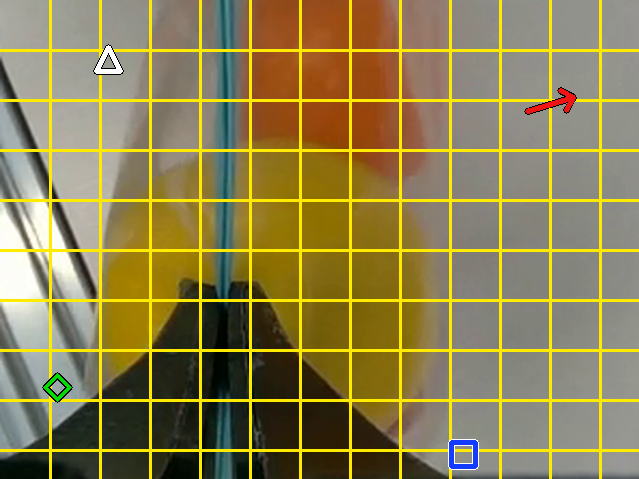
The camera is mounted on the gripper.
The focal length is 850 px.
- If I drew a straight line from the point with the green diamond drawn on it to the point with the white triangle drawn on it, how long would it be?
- 15.9 cm
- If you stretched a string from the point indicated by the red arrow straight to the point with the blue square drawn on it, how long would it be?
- 17.7 cm
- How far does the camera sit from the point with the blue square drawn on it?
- 40.9 cm
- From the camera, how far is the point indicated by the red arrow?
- 41.2 cm
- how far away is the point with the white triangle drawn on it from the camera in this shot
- 39.5 cm
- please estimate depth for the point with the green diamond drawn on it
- 39.4 cm
